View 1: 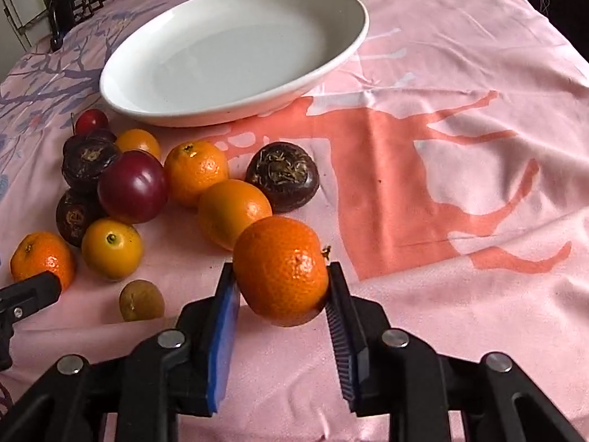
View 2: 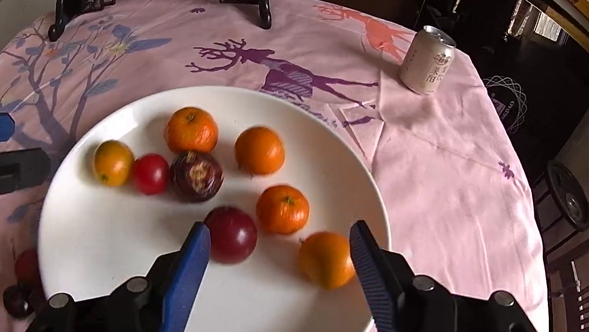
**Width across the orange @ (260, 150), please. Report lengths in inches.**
1.6 inches

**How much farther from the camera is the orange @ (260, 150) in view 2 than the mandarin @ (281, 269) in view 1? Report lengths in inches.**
4.6 inches

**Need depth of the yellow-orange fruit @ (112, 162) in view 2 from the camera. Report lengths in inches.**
7.4 inches

